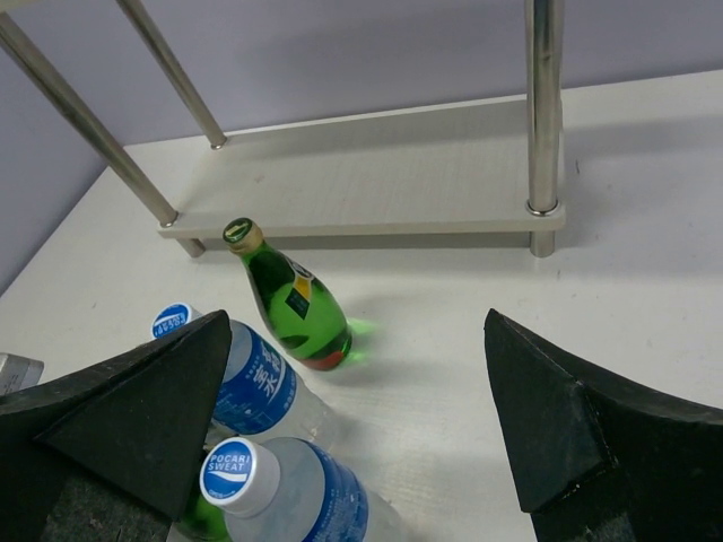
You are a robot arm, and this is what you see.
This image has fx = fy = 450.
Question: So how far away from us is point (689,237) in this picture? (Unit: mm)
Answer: 427 millimetres.

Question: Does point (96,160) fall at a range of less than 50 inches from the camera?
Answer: Yes.

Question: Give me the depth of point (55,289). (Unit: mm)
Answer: 683 millimetres.

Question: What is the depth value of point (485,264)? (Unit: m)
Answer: 0.477 metres.

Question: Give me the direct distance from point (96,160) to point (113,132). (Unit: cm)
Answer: 6.8 centimetres.

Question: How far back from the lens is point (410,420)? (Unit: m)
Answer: 0.398 metres.

